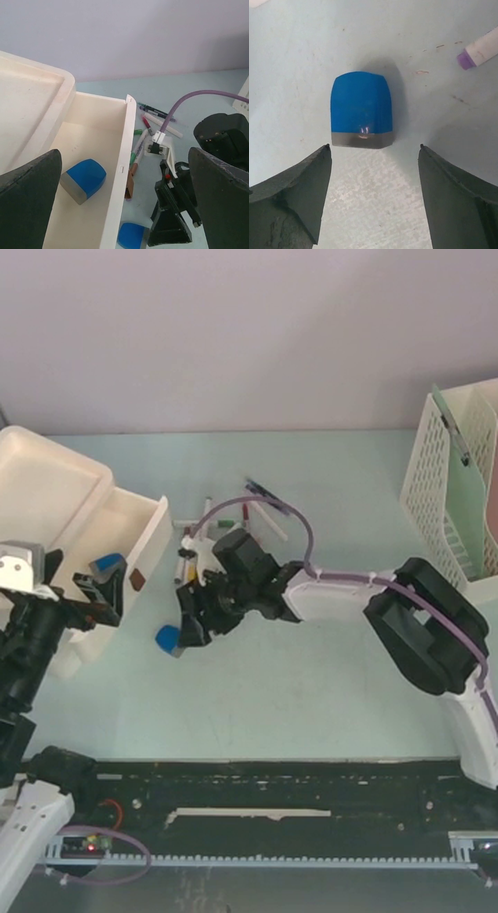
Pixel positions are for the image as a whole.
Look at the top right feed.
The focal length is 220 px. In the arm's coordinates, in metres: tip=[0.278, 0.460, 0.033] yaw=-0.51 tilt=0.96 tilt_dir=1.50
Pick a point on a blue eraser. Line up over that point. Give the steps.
Blue eraser: at (361, 106)
Spot straight below the gripper: (375, 149)
Error right in the image ≈ -0.008 m
Error up in the image ≈ 0.029 m
Image right, in the arm's axes = (cos(yaw), sin(yaw)) = (cos(-0.51), sin(-0.51)) = (0.873, -0.488)
Image up, in the arm's axes = (-sin(yaw), cos(yaw)) = (0.488, 0.873)
Move = error right × image right + error up × image up = -0.008 × (0.873, -0.488) + 0.029 × (0.488, 0.873) = (0.007, 0.029) m
Goal = tip + move = (0.278, 0.460) + (0.007, 0.029) = (0.285, 0.489) m
Length of the move = √(0.007² + 0.029²) = 0.030 m
Lined up before the move (within 0.02 m)? 0.030 ≥ 0.02, so no
